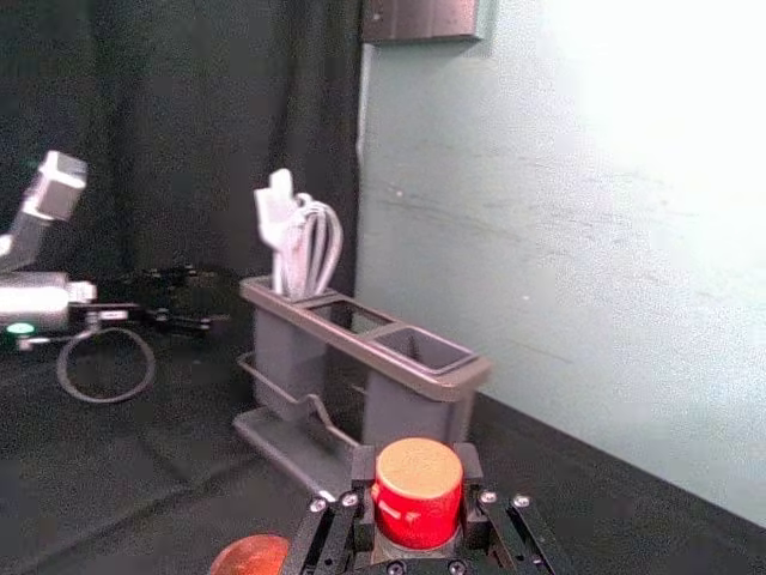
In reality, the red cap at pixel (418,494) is 25 mm wide.
